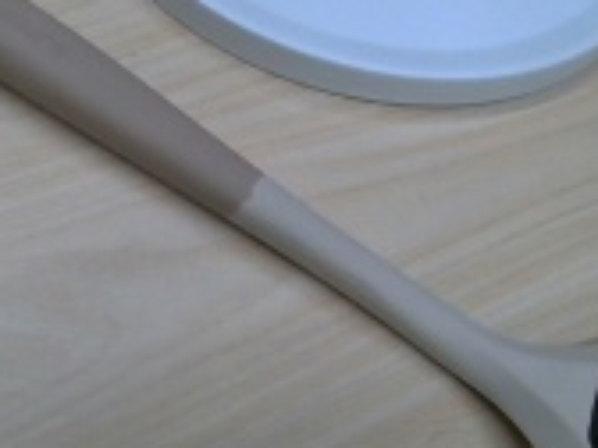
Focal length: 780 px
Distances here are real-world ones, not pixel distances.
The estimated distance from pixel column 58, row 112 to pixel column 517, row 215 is 5 in.
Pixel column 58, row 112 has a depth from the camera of 8 in.
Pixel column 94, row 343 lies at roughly 7 in from the camera.
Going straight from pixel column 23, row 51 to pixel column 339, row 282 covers 4 in.
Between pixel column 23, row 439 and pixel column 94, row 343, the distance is 1 in.
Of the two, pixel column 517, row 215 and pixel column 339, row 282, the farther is pixel column 517, row 215.
